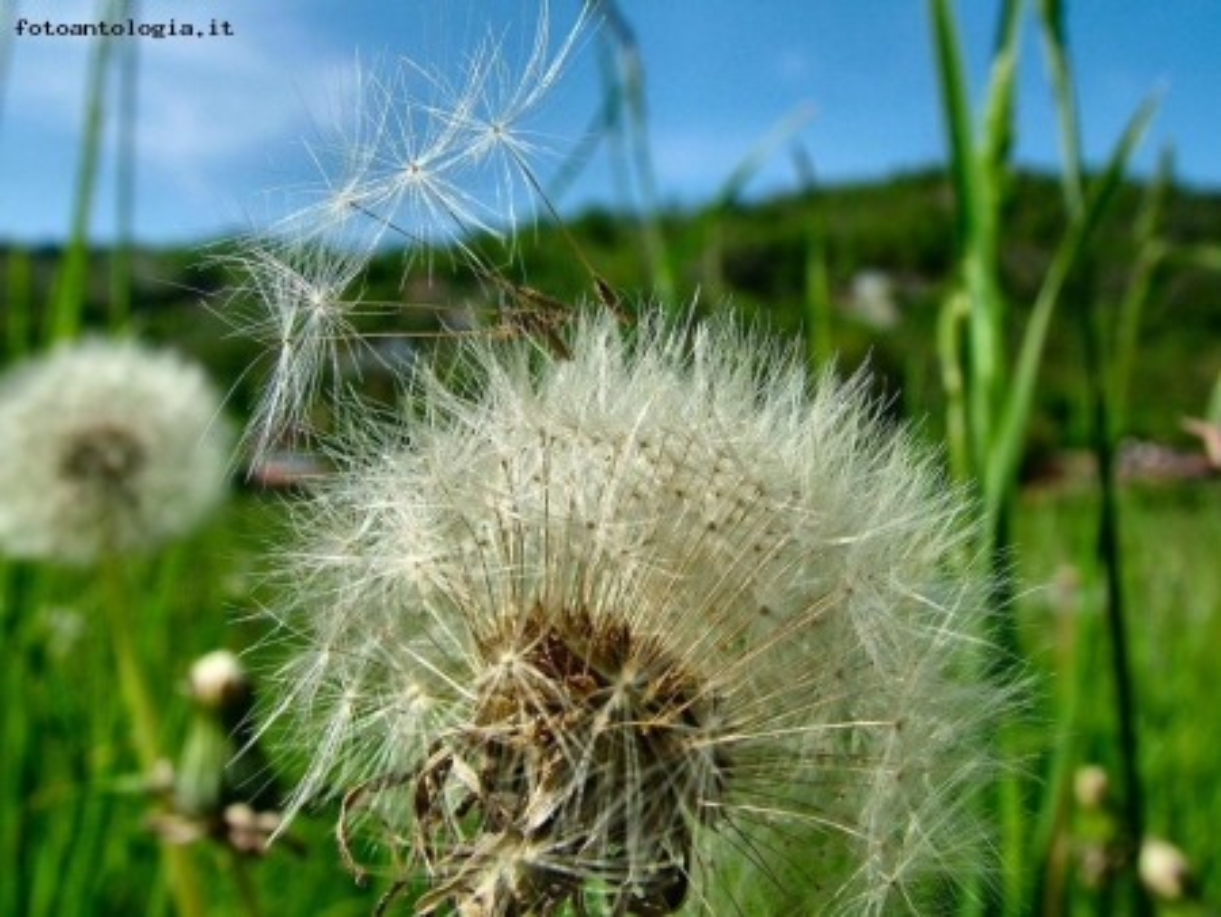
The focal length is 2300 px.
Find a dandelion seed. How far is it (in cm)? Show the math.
Position in the image: (294, 326)
Opposite edges: (259, 462), (305, 240)
Apparent size = sqrt((305 - 259)^2 + (462 - 240)^2) = 227 px
Real size ≈ 1.2 cm
Depth = focal length * real size / apparent size = 2300 * 1.2 / 227 = 12.2 cm
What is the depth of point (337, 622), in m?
0.12
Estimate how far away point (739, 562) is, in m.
0.12
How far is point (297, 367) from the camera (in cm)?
11.9
